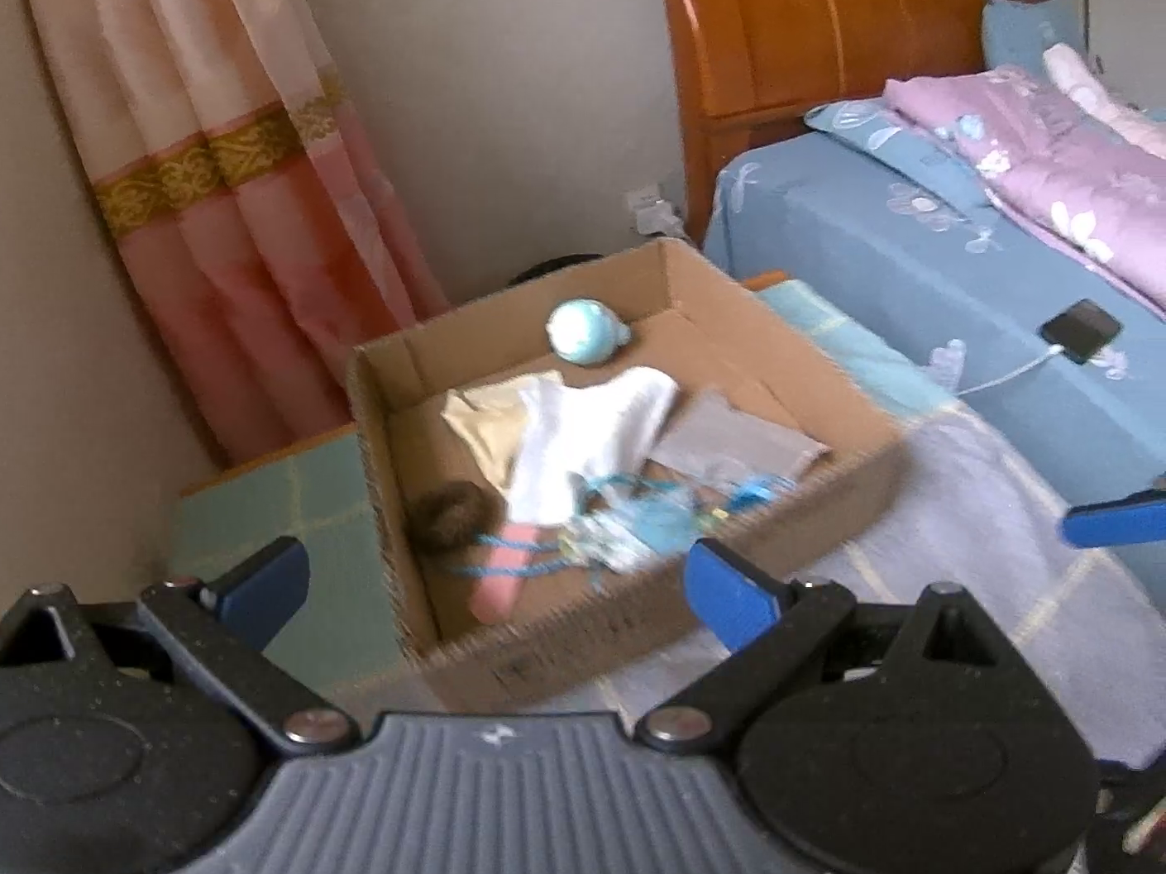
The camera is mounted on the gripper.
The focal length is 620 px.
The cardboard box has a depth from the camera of 45 cm.
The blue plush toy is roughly 5 cm across.
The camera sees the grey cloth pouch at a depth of 33 cm.
